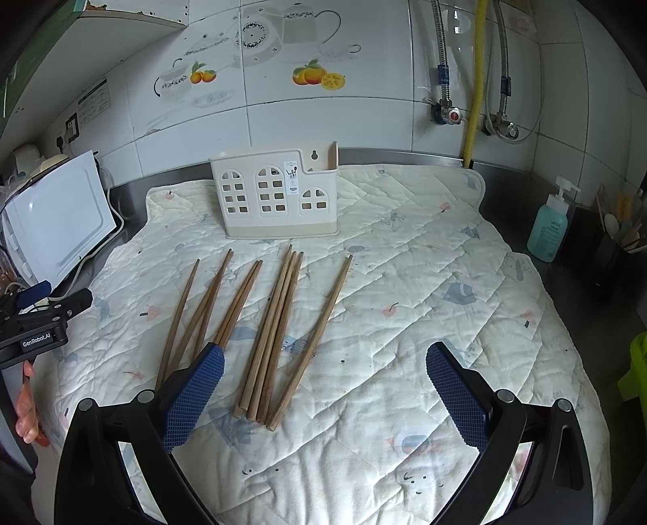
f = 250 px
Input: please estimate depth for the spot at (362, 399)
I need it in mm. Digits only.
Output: 185
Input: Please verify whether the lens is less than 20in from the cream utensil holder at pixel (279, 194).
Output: Yep
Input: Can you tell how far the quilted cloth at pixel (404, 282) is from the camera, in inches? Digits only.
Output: 11.6
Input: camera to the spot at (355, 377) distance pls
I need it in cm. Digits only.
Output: 20.1
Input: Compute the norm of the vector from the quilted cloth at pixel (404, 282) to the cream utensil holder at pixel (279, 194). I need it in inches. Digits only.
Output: 8.4
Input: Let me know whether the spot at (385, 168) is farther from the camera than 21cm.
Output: Yep
